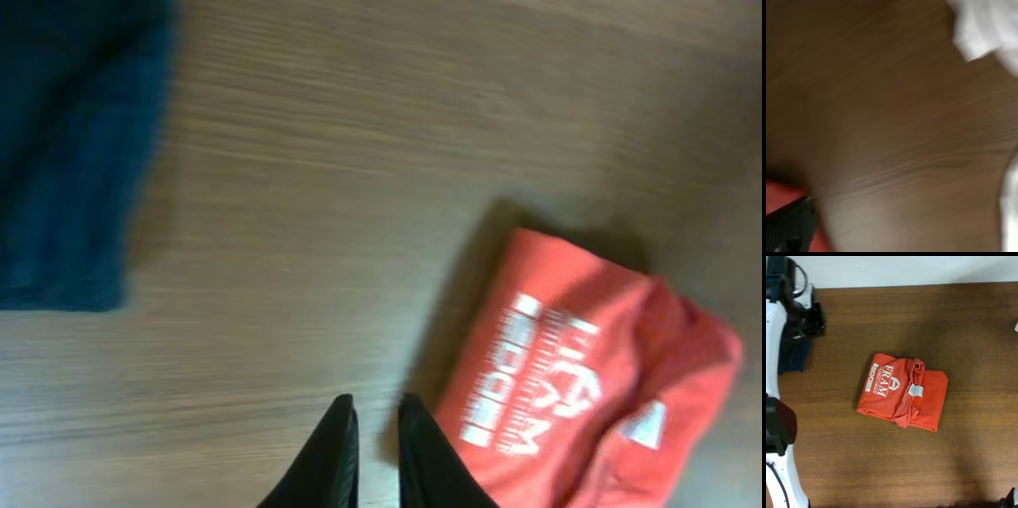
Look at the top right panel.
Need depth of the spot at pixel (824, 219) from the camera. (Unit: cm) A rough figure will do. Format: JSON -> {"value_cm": 36}
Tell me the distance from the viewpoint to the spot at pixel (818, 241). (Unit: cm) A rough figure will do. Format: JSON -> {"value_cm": 37}
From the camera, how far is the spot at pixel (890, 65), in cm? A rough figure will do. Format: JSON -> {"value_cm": 24}
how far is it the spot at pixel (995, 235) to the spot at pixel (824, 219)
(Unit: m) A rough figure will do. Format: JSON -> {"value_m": 0.25}
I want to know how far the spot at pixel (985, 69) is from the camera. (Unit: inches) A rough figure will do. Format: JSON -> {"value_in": 8}
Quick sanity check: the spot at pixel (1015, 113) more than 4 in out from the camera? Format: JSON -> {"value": true}
